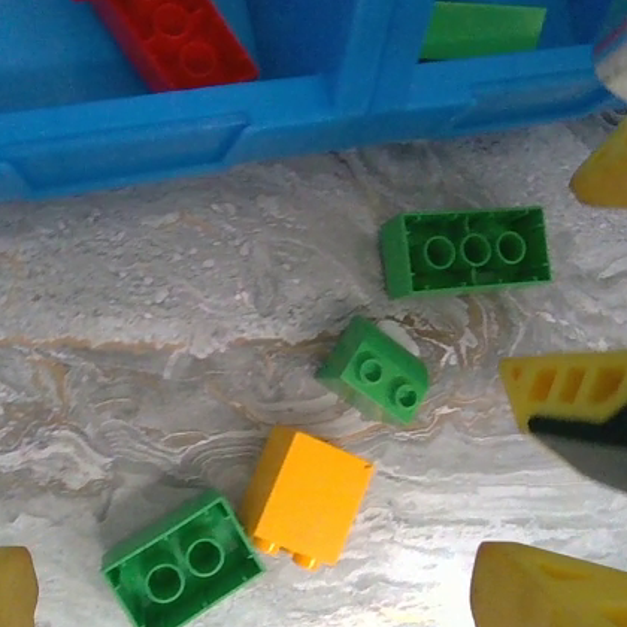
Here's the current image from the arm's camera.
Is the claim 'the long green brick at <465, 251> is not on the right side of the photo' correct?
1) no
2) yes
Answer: 1)
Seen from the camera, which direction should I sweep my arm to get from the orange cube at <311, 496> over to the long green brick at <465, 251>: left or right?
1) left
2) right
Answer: 2)
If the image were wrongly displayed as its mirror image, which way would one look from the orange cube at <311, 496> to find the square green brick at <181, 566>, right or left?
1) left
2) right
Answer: 2)
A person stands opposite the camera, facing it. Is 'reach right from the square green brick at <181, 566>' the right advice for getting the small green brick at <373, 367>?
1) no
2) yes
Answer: 1)
